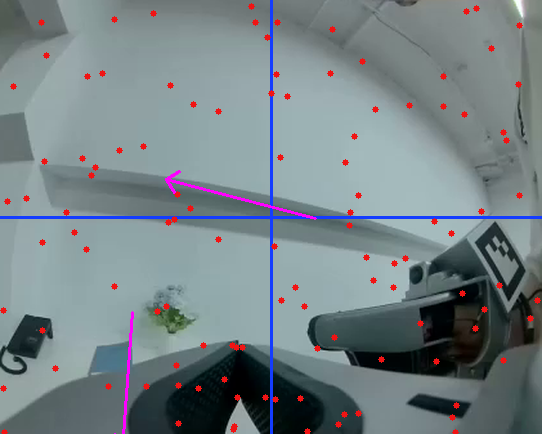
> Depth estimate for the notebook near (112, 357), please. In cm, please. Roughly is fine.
45 centimeters
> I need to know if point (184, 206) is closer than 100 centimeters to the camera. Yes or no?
yes
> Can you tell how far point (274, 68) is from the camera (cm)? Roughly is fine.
100 centimeters
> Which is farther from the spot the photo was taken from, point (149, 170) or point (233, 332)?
point (233, 332)
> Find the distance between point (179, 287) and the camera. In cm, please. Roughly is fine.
65 centimeters
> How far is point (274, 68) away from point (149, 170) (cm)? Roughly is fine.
90 centimeters
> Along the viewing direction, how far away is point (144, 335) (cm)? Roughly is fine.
62 centimeters
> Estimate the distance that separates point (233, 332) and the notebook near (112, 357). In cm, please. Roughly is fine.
52 centimeters
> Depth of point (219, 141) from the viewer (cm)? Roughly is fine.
77 centimeters
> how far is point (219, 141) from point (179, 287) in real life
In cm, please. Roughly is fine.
61 centimeters
